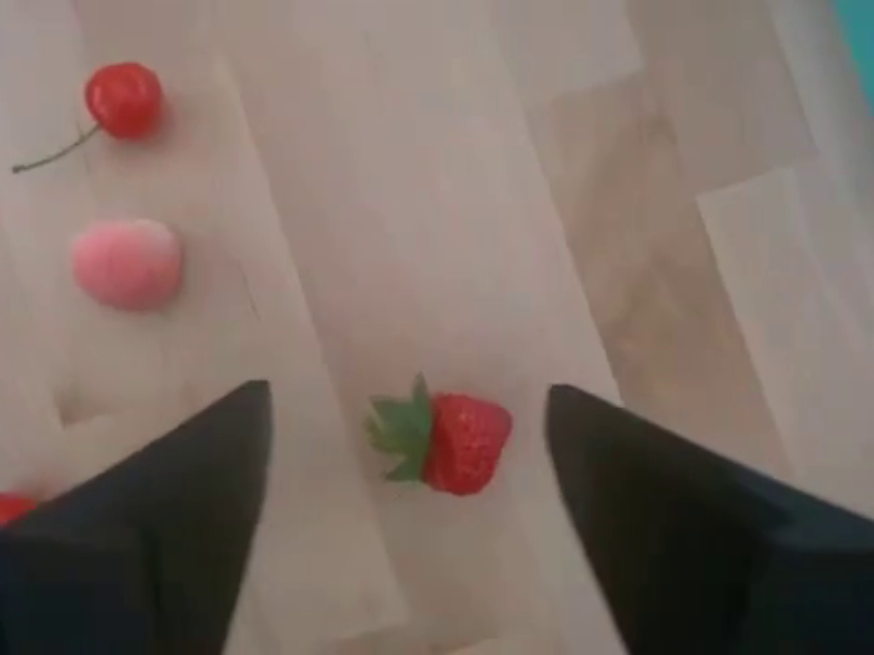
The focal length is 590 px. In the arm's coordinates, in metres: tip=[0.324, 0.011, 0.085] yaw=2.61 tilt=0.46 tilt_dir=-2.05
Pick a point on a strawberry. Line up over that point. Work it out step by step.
Strawberry: pixel (447, 439)
Going straight down, the gripper lands at: (400, 411)
Offset right in the image: about 0.014 m
Offset up in the image: about -0.008 m
Image right, in the arm's axes = (cos(yaw), sin(yaw)) = (cos(2.61), sin(2.61)) = (-0.862, 0.507)
Image up, in the arm's axes = (-sin(yaw), cos(yaw)) = (-0.507, -0.862)
Move = offset right * image right + offset up * image up = 0.014 * (-0.862, 0.507) + (-0.008) * (-0.507, -0.862) = (-0.008, 0.014) m
Target = tip + move = (0.324, 0.011) + (-0.008, 0.014) = (0.316, 0.025) m
Length of the move = sqrt((-0.008)^2 + 0.014^2) = 0.016 m
Lined up before the move (within 0.02 m)? 0.016 < 0.02, so yes
